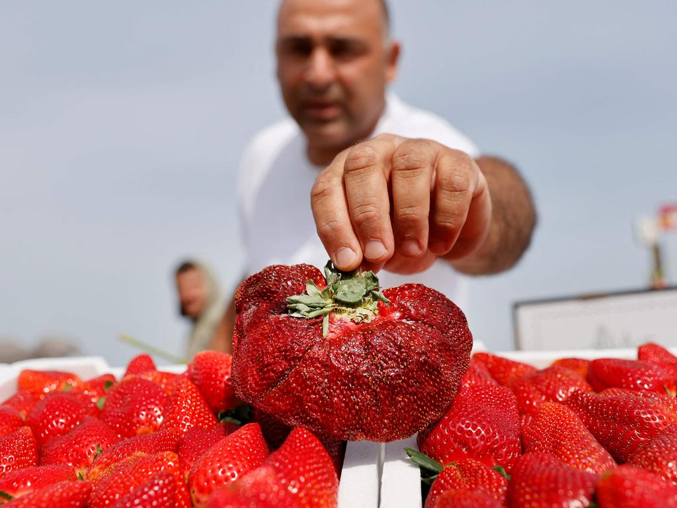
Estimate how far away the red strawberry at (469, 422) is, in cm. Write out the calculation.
Edges: (417, 436), (520, 436)
True span ≈ 4.3 cm
Span in pixels = 520 - 417 = 103 px
Focal length ≈ 510 px
Distance from the camera = focal length · true span / span in pixels = 510 · 4.3 / 103 = 21.3 cm
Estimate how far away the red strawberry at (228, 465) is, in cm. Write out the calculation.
Edges: (189, 492), (263, 435)
True span ≈ 3.5 cm
Span in pixels = √((263 - 189)² + (492 - 435)²) = 93 px
Distance from the camera = focal length · true span / span in pixels = 510 · 3.5 / 93 = 19.2 cm
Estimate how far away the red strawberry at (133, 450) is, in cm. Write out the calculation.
Edges: (86, 469), (181, 436)
True span ≈ 4.5 cm
Span in pixels = √((181 - 86)² + (469 - 436)²) = 101 px
Distance from the camera = focal length · true span / span in pixels = 510 · 4.5 / 101 = 22.7 cm
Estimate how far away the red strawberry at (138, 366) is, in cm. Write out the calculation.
Edges: (123, 374), (157, 370)
True span ≈ 2.2 cm
Span in pixels = √((157 - 123)² + (374 - 370)²) = 34 px
Distance from the camera = focal length · true span / span in pixels = 510 · 2.2 / 34 = 33.0 cm
